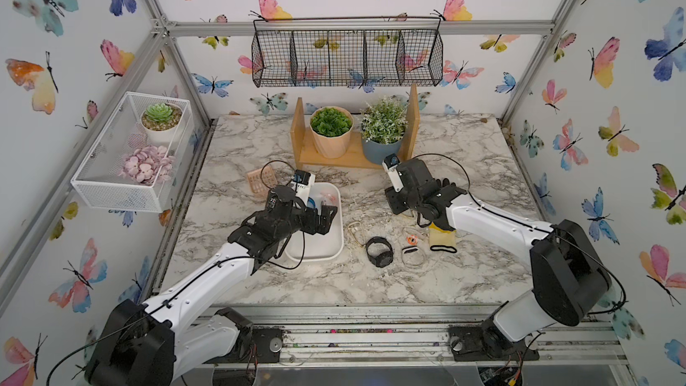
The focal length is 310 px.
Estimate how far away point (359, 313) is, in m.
0.822
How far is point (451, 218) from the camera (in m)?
0.617
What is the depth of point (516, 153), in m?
1.194
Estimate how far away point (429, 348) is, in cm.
75.7
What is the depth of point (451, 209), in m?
0.610
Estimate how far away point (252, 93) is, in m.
1.188
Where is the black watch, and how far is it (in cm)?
(379, 250), 90.6 cm
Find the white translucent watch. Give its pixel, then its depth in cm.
(412, 256), 89.2 cm
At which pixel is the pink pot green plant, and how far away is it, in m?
(331, 126), 0.946 m
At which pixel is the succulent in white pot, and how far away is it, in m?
(159, 121), 0.726 m
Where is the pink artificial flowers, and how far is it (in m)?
(145, 164), 0.631 m
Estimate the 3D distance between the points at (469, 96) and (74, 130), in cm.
117.9
